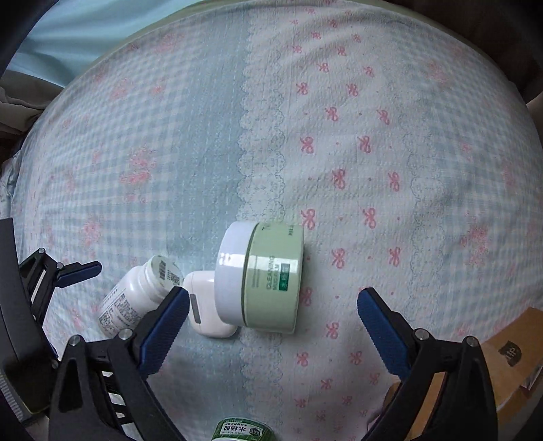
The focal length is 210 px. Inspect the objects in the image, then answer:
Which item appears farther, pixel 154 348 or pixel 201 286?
pixel 201 286

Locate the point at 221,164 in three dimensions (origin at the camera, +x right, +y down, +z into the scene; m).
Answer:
(-0.043, -0.057, 0.166)

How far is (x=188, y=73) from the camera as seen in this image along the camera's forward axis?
171mm

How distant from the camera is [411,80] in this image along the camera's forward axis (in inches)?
5.52

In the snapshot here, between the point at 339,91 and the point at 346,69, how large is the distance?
0.04 meters

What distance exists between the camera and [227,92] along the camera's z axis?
16.6 centimetres

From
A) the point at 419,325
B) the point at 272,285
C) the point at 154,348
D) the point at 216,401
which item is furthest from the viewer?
the point at 216,401

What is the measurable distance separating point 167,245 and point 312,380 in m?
0.19

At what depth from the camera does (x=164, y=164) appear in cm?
17.3

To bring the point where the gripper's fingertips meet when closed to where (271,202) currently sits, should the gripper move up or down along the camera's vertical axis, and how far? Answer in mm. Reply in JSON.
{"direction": "up", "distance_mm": 59}

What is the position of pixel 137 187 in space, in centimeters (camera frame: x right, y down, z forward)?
(-13.7, -4.4, 17.6)

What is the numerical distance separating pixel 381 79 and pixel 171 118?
0.22m

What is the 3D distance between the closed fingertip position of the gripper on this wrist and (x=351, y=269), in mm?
66

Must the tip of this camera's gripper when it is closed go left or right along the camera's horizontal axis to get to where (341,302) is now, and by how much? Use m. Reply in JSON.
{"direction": "right", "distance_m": 0.055}

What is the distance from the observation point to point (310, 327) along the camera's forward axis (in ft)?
0.52

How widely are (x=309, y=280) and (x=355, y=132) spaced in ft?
0.42

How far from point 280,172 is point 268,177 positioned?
0.01 m

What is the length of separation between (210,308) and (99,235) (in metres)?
0.17

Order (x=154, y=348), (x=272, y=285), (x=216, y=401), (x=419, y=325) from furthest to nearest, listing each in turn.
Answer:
(x=216, y=401), (x=419, y=325), (x=272, y=285), (x=154, y=348)

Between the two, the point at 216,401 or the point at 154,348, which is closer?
the point at 154,348

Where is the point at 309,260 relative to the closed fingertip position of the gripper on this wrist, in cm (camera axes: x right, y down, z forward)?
(2.8, -1.4, 2.8)

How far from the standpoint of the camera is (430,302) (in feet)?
0.46

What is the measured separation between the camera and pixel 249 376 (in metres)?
0.17

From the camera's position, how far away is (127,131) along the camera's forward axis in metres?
0.18

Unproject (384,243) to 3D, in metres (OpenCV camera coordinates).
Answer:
(0.090, 0.010, 0.148)

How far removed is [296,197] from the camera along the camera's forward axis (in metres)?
0.16
